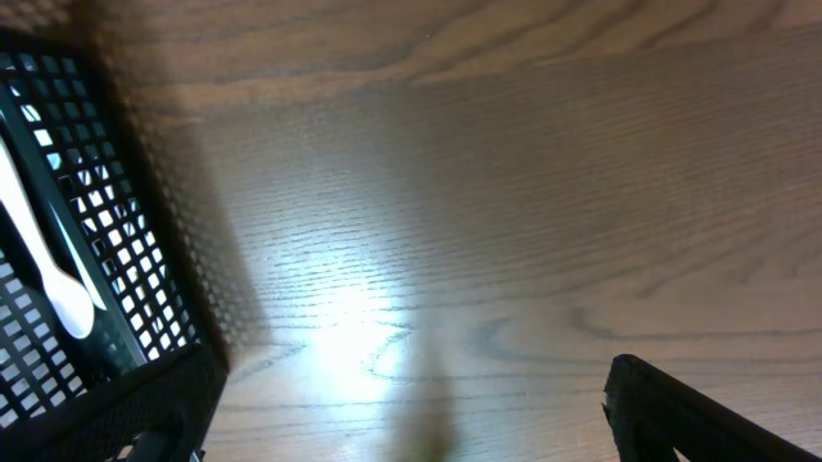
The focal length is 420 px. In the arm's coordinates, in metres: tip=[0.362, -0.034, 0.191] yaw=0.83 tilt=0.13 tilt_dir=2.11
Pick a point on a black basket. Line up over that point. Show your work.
Black basket: pixel (156, 325)
Going straight down, the gripper lands at: (398, 190)
Offset right in the image ≈ -0.153 m
Offset up in the image ≈ -0.075 m
Image right, in the arm's axes = (cos(yaw), sin(yaw)) = (cos(0.83), sin(0.83)) = (0.675, 0.738)
Image up, in the arm's axes = (-sin(yaw), cos(yaw)) = (-0.738, 0.675)
Move = offset right × image right + offset up × image up = -0.153 × (0.675, 0.738) + (-0.075) × (-0.738, 0.675) = (-0.048, -0.164) m
New position = tip + move = (0.362, -0.034) + (-0.048, -0.164) = (0.314, -0.198) m
Length of the move = √((-0.048)² + (-0.164)²) = 0.171 m
Lined up before moving (within 0.02 m)? 0.171 ≥ 0.02, so no
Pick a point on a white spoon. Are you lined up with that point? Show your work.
White spoon: pixel (67, 294)
Going straight down, the gripper lands at: (398, 190)
Offset right in the image ≈ -0.240 m
Offset up in the image ≈ -0.075 m
Image right, in the arm's axes = (cos(yaw), sin(yaw)) = (cos(0.83), sin(0.83)) = (0.675, 0.738)
Image up, in the arm's axes = (-sin(yaw), cos(yaw)) = (-0.738, 0.675)
Move = offset right × image right + offset up × image up = -0.240 × (0.675, 0.738) + (-0.075) × (-0.738, 0.675) = (-0.107, -0.228) m
New position = tip + move = (0.362, -0.034) + (-0.107, -0.228) = (0.255, -0.262) m
Length of the move = √((-0.107)² + (-0.228)²) = 0.252 m
Lined up (within 0.02 m)? 0.252 ≥ 0.02, so no
